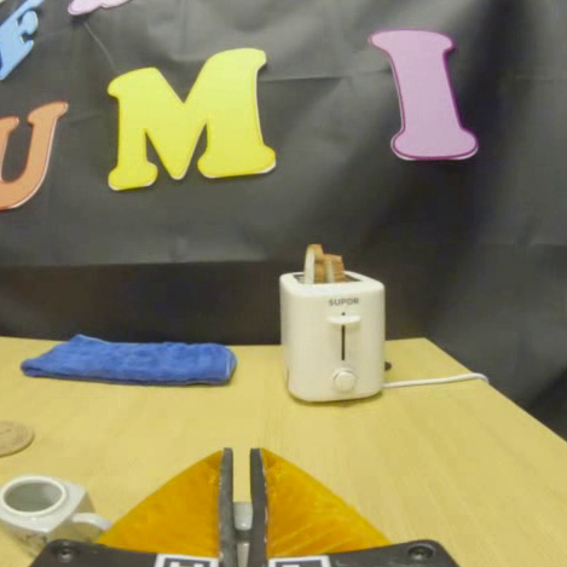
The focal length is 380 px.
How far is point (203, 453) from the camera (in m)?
0.346
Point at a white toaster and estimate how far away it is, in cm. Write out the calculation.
Pixel: (333, 311)
Edges: (282, 333), (383, 333)
Size in the image = 383 - 282 = 101 px
True size ≈ 12.5 cm
Depth = focal length · true size / size in the image = 380 · 12.5 / 101 = 47.0 cm
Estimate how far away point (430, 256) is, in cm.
62.4
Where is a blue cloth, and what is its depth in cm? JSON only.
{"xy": [91, 359], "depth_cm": 59.1}
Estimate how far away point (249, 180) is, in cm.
68.4
